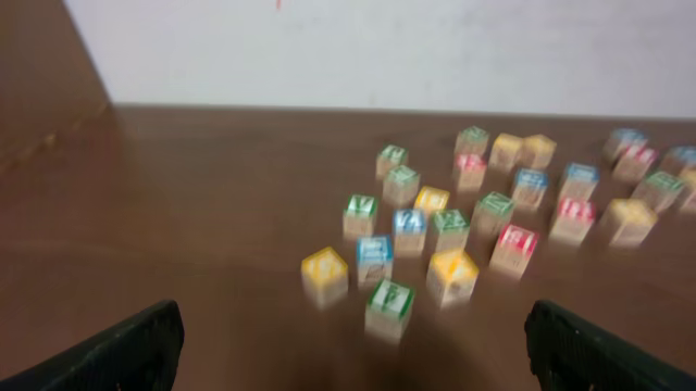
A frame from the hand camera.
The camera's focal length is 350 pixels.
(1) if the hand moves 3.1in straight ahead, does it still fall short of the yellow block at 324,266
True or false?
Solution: True
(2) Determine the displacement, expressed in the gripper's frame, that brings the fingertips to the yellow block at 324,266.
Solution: 0.8in to the left; 4.4in down; 6.7in forward
